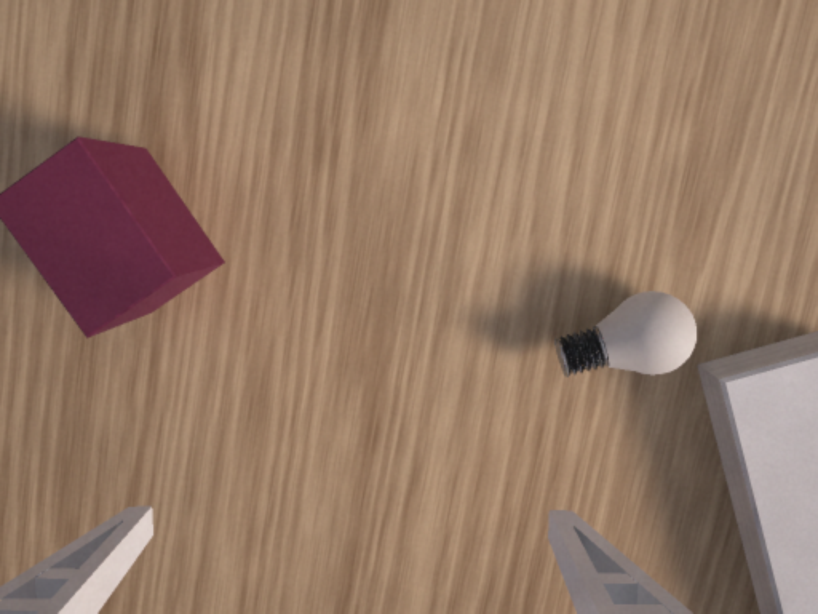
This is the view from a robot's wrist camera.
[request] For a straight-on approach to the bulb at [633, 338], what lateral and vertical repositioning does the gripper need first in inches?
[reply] Shift it 2.8in right and 0.9in up.
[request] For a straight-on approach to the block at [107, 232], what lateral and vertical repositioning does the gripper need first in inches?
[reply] Shift it 2.4in left and 2.0in up.
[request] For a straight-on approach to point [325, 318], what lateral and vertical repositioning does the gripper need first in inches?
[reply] Shift it 0.6in left and 0.9in up.
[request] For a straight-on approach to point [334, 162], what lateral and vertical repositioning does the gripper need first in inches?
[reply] Shift it 0.4in left and 2.7in up.
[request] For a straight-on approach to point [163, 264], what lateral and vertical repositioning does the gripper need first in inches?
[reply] Shift it 1.9in left and 1.7in up.
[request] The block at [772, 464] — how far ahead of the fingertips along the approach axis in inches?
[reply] Something like 2.4in.
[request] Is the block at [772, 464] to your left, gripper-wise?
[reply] no
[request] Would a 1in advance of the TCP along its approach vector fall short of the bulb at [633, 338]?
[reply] yes
